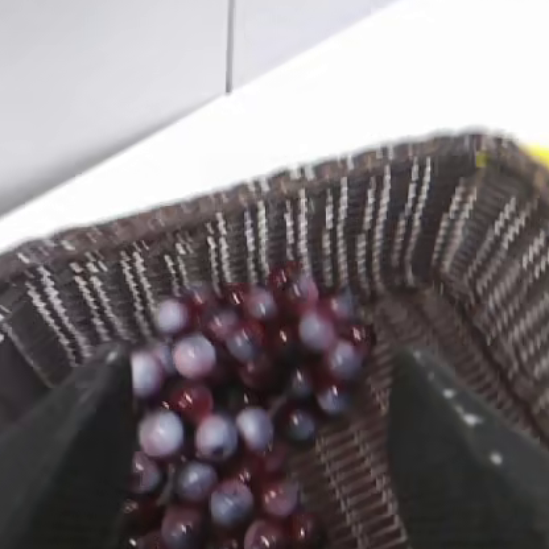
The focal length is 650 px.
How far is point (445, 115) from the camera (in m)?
0.505
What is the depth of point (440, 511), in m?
0.090
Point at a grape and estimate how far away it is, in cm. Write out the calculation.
Location: (244, 412)
Endpoints: (248, 408), (264, 448)
Size in the image = sqrt((264 - 248)^2 + (448 - 408)^2) = 43 px
Real size ≈ 2.1 cm
Depth = focal length * real size / size in the image = 650 * 2.1 / 43 = 31.7 cm
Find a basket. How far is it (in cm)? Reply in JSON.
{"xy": [378, 214], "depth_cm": 36.4}
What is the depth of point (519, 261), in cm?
36.0
